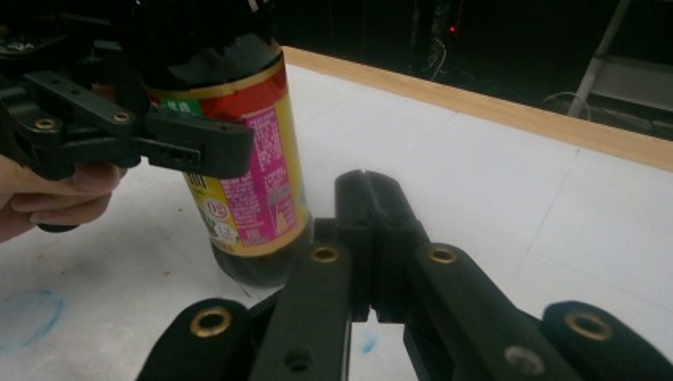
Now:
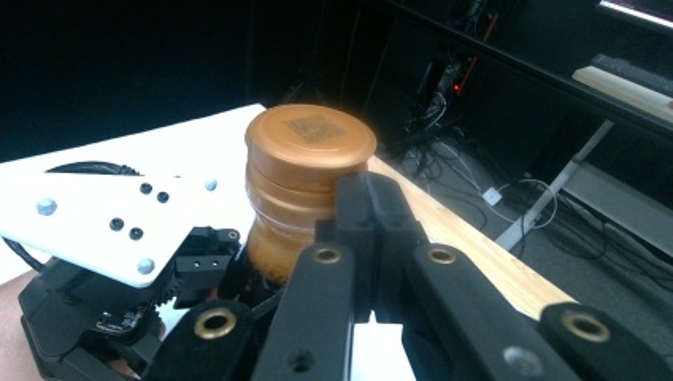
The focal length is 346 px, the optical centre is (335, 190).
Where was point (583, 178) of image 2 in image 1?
[613, 73]
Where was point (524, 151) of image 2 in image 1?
[540, 68]
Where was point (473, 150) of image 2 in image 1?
[487, 86]
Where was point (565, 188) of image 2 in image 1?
[595, 91]
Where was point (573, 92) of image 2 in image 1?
out of view
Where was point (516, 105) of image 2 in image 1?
[518, 23]
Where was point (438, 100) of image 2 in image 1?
[437, 46]
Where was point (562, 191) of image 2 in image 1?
[593, 96]
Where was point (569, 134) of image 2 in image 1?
[583, 32]
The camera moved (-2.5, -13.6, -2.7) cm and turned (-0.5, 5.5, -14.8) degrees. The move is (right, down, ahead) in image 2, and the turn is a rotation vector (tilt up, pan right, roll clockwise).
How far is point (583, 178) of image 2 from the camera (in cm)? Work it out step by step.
Match in image 1: (613, 73)
Lens distortion: small
With the camera's turn undone = (613, 73) rotated by (0.5, -5.5, 14.8) degrees = (582, 144)
Disparity in y = 144 - 178 = -34 px
Pixels from centre = 144 - 190 = -46 px
Depth = (focal length × move down - pixels from centre × move ahead) / disparity = (346 × (-13.6) - (-46) × (-2.7)) / (-34) = (-4705.6 - 124.2) / (-34) = -4829.8 / (-34) = 142.1 cm
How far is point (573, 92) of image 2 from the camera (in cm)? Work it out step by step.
Match in image 1: out of view, so can't triangulate
Depth by eye ≈ 83.8 cm
